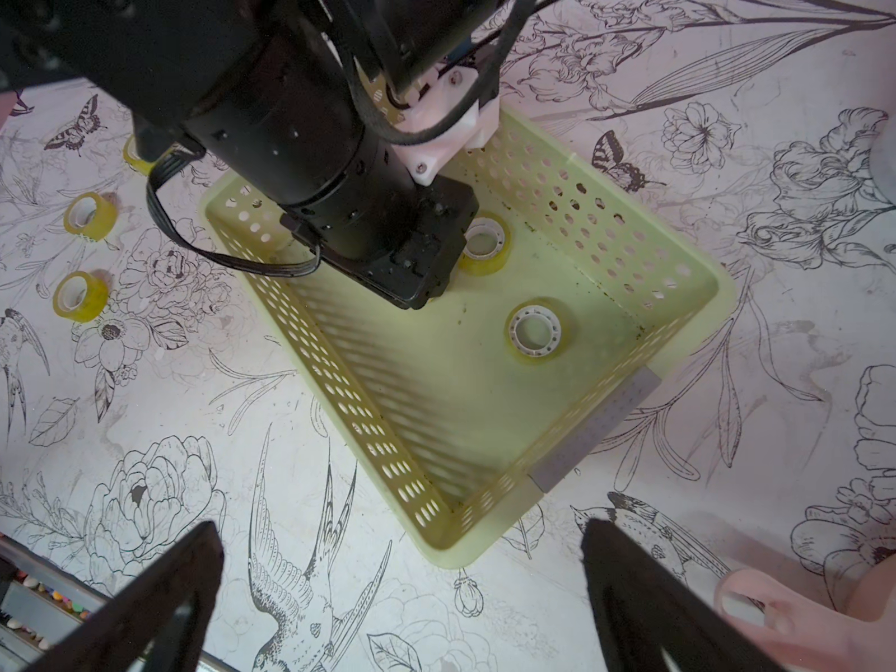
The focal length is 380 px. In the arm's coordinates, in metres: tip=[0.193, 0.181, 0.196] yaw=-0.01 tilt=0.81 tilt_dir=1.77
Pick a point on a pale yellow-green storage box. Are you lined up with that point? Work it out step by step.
Pale yellow-green storage box: pixel (467, 425)
Where the gripper would land if lowered straight down: (461, 496)
Gap right in the picture ≈ 0.006 m
Gap up in the picture ≈ 0.046 m
Picture right, in the arm's axes = (cos(yaw), sin(yaw)) = (cos(-0.01), sin(-0.01)) = (1.000, -0.010)
Picture up, in the arm's axes = (-sin(yaw), cos(yaw)) = (0.010, 1.000)
Move = gap right × picture right + gap up × picture up = 0.006 × (1.000, -0.010) + 0.046 × (0.010, 1.000) = (0.006, 0.046) m
Target = tip + move = (0.193, 0.181) + (0.006, 0.046) = (0.199, 0.227) m
Length of the move = √(0.006² + 0.046²) = 0.046 m
Lined up (within 0.02 m)? 0.046 ≥ 0.02, so no
